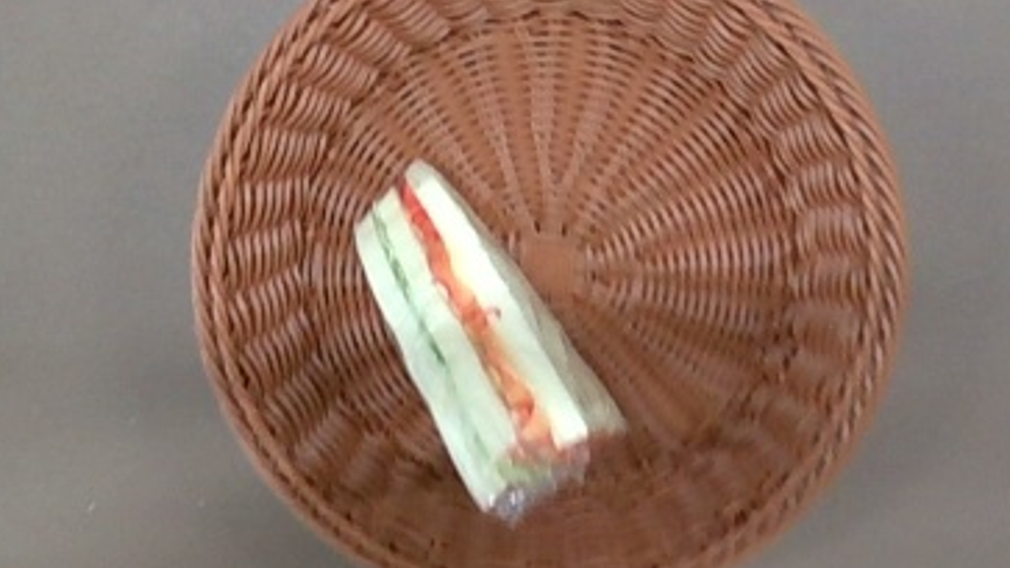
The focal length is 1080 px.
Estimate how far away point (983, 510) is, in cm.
51.9
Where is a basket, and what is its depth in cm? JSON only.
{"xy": [630, 101], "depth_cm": 46.5}
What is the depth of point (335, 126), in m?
0.468
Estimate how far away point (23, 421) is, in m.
0.506
